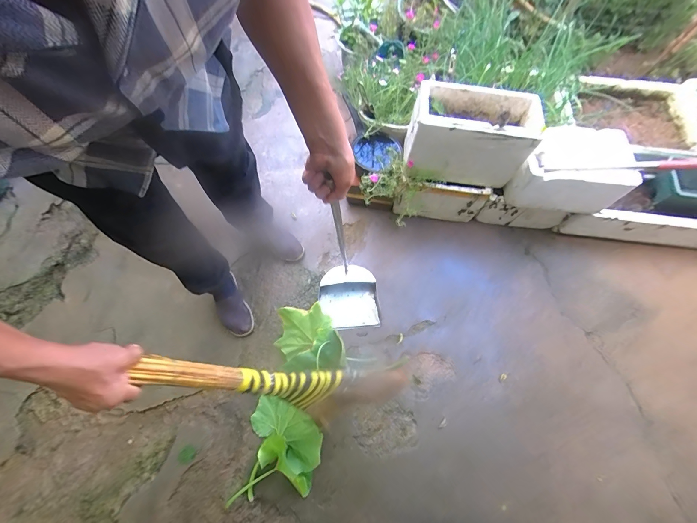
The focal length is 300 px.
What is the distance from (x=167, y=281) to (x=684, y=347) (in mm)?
1886

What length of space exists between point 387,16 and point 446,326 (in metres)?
1.275

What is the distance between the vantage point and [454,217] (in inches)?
49.51

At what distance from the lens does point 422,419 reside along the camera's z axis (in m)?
1.006

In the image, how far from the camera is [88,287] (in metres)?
1.087

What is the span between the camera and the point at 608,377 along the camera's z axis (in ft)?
3.487

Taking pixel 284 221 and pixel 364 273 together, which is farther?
pixel 284 221

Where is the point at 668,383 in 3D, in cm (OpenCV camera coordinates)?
(110.7, 42.0, 104.6)

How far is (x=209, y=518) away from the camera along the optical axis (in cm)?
88.8

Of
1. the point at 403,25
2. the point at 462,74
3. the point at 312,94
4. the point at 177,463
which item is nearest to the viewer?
the point at 312,94

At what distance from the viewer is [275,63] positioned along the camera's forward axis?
412 millimetres

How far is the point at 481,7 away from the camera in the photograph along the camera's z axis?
114.1cm

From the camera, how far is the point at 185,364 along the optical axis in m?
0.501

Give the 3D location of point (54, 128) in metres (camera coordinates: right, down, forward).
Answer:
(-0.224, -0.101, 0.231)

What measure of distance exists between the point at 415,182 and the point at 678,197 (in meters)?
0.893

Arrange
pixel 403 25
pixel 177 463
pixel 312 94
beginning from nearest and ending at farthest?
pixel 312 94
pixel 177 463
pixel 403 25

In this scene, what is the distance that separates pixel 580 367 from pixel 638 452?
0.291m

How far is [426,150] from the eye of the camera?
977 mm

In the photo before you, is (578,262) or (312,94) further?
(578,262)

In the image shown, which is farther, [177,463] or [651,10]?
[651,10]

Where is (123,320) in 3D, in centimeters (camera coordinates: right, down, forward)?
(-80.4, 21.0, 108.0)

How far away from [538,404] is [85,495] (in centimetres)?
145.0

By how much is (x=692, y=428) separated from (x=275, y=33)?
1.609m
